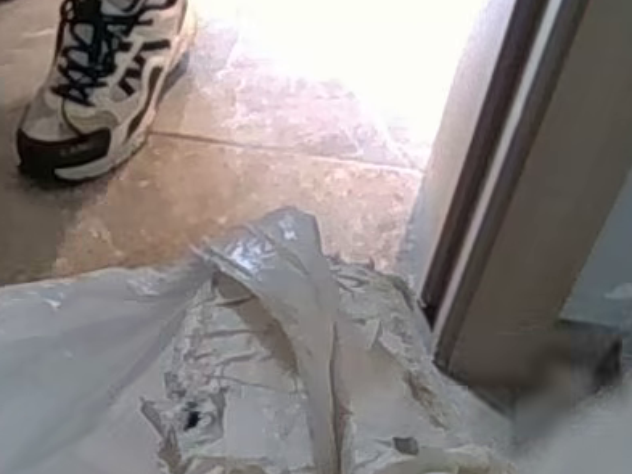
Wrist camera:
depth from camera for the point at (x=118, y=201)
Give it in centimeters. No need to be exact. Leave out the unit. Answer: 103
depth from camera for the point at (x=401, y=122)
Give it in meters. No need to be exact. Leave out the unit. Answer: 1.17
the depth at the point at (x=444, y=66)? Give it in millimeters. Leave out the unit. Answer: 1245
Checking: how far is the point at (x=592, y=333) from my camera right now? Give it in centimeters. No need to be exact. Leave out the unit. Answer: 90
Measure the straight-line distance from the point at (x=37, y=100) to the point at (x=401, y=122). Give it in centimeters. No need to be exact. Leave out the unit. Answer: 39
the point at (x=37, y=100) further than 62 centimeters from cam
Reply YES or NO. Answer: YES
